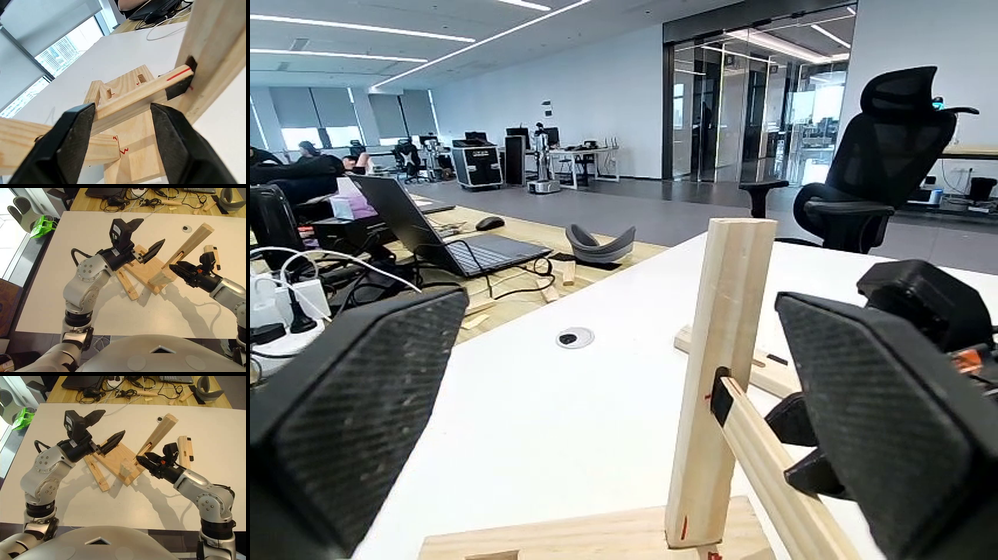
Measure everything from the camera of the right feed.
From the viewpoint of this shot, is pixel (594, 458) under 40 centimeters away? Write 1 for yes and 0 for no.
1
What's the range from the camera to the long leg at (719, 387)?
Seen from the camera, the long leg at (719, 387) lies at a depth of 17.8 centimeters.
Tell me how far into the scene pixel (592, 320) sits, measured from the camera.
From the viewpoint of this photo, pixel (592, 320) is 56.5 centimeters away.
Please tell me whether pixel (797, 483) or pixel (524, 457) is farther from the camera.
Of pixel (797, 483) and pixel (524, 457), the camera is farther from pixel (524, 457).
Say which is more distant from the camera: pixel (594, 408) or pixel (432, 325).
Given pixel (594, 408) and pixel (432, 325), the farther one from the lens is pixel (594, 408).
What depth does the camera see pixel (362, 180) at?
Pixel (362, 180) has a depth from the camera of 81.0 centimeters.
